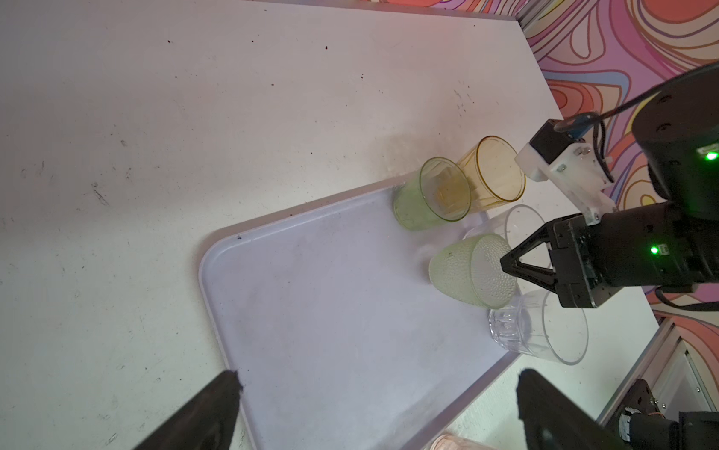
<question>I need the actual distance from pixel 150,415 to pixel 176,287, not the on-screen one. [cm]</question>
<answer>They're about 9.6 cm apart.</answer>
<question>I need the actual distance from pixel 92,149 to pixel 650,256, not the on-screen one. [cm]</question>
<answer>They're about 46.2 cm apart.</answer>
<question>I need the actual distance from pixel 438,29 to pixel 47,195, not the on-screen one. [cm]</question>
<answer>They're about 57.7 cm apart.</answer>
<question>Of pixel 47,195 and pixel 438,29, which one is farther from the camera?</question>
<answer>My answer is pixel 438,29.</answer>
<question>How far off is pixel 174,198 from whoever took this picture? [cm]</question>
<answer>Close to 29.0 cm.</answer>
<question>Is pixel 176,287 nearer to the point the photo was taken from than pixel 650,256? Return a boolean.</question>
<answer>false</answer>
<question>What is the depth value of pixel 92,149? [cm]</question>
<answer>27.6 cm.</answer>
